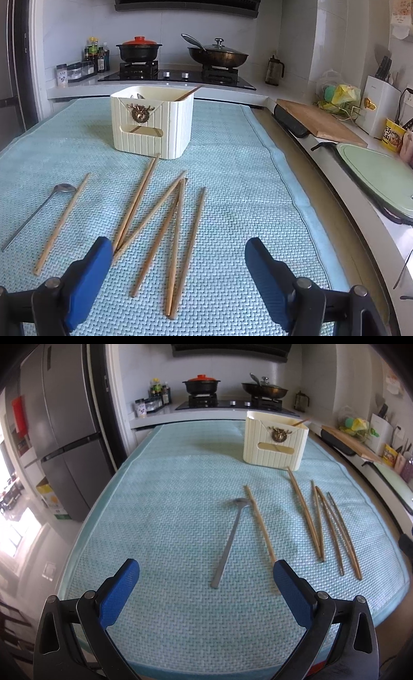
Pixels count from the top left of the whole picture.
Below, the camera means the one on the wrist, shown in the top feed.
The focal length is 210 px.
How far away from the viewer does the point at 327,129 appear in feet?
1.750

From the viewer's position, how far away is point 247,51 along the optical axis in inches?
50.15

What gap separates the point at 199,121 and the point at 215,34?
91.1cm

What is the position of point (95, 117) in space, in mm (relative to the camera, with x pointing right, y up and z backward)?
(-360, 173, -629)

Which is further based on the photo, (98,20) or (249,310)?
(98,20)

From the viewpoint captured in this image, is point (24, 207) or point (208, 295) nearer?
point (208, 295)

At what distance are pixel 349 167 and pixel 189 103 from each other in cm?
36.2

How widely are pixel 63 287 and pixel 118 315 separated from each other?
15.9 cm

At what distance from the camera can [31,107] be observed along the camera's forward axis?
748 millimetres

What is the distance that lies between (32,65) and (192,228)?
99.9 centimetres

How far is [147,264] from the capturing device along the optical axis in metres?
0.231

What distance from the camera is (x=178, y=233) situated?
0.278 meters

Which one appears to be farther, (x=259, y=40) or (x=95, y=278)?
(x=259, y=40)

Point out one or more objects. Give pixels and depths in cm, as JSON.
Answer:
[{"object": "cream utensil holder", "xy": [152, 126], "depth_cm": 41.0}]

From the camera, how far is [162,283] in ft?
0.706

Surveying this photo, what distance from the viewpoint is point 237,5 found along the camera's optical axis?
1030 mm

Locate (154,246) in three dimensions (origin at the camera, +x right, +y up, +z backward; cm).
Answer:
(-6.6, -10.1, -25.7)

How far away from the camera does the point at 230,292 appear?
0.218m
